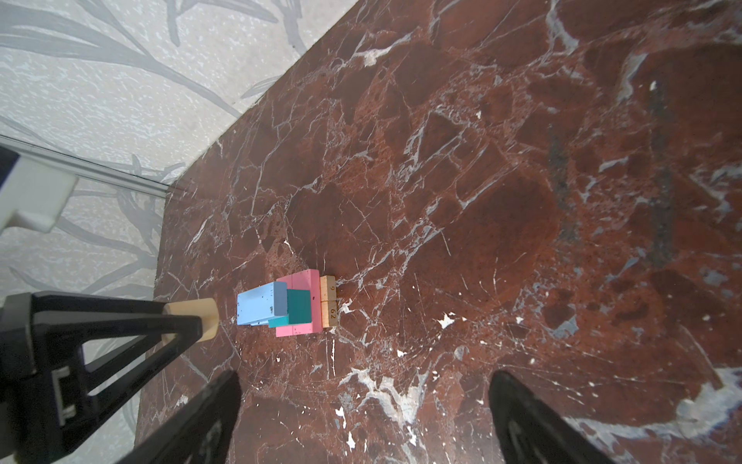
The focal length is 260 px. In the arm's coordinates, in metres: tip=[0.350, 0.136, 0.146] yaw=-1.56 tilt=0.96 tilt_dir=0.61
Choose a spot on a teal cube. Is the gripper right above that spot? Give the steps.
Teal cube: at (298, 307)
Going straight down, the gripper lands at: (470, 345)
Offset right in the picture: about -0.141 m
Offset up in the picture: about 0.028 m
Picture right, in the arm's axes = (cos(yaw), sin(yaw)) = (cos(-1.56), sin(-1.56)) = (0.011, -1.000)
Picture up, in the arm's axes = (-sin(yaw), cos(yaw)) = (1.000, 0.011)
Move = offset right * picture right + offset up * picture up = -0.141 * (0.011, -1.000) + 0.028 * (1.000, 0.011) = (0.026, 0.141) m
Target = tip + move = (0.350, 0.136) + (0.026, 0.141) = (0.376, 0.277) m
Distance to move = sqrt(0.026^2 + 0.141^2) = 0.143 m
Lined up (within 0.02 m)? 0.143 >= 0.02, so no
